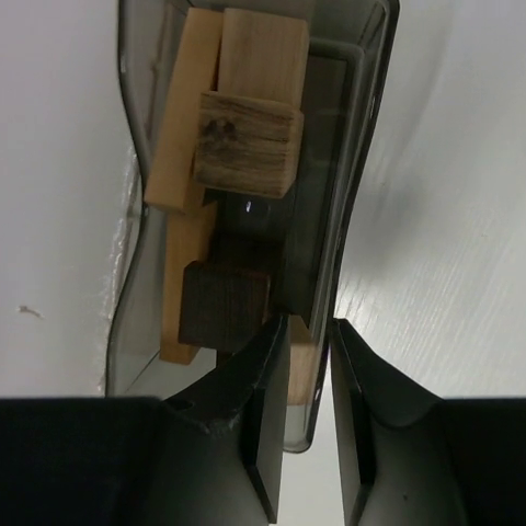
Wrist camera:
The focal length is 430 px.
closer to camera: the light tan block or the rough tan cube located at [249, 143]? the rough tan cube
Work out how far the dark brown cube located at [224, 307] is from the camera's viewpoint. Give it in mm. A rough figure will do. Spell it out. one hundred fifty millimetres
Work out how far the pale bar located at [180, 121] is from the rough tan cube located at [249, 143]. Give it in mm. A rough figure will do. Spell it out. thirty-five millimetres
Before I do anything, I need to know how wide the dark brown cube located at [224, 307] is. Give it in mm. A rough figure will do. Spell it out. thirty millimetres
